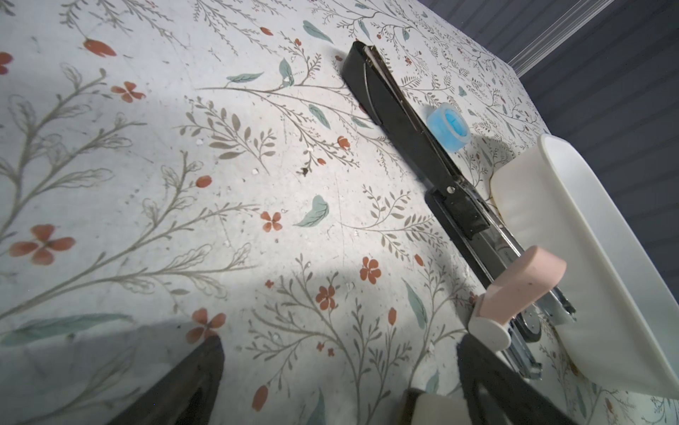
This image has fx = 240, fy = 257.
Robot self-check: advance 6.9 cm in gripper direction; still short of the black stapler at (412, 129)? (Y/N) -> Y
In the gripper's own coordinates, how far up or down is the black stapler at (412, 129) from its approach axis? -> Move the gripper 5.6 cm up.
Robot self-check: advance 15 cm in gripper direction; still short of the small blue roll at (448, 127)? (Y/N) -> Y
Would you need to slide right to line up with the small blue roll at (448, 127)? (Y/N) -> Y
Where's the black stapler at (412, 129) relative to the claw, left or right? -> Confirmed: right.
